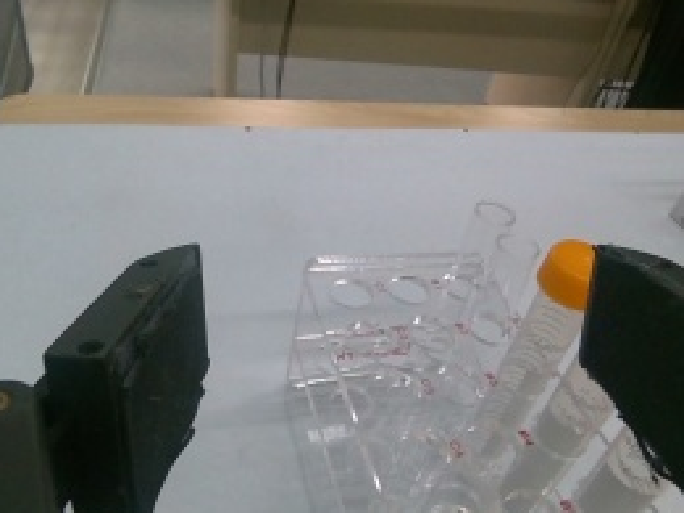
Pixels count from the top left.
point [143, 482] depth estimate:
7.0 cm
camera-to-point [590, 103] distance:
184.7 cm
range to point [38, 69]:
209.4 cm
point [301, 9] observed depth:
153.3 cm
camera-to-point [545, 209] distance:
43.6 cm
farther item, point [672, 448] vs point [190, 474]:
point [190, 474]
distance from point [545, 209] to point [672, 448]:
37.5 cm
